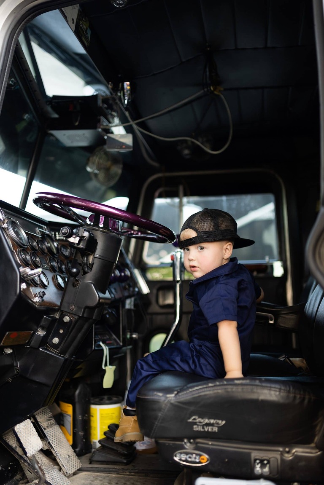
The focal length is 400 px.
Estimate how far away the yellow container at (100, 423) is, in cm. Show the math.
Opposite edges: (98, 396), (98, 447)
Physical size ≈ 24.3 cm
Apparent size = 447 - 396 = 51 px
Depth = focal length · physical size / apparent size = 400 · 24.3 / 51 = 190.6 cm
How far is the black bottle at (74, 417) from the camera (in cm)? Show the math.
Opposite edges: (76, 379), (77, 456)
Physical size ≈ 36.1 cm
Apparent size = √((77 - 76)² + (456 - 379)²) = 77 px
Depth = focal length · physical size / apparent size = 400 · 36.1 / 77 = 187.5 cm
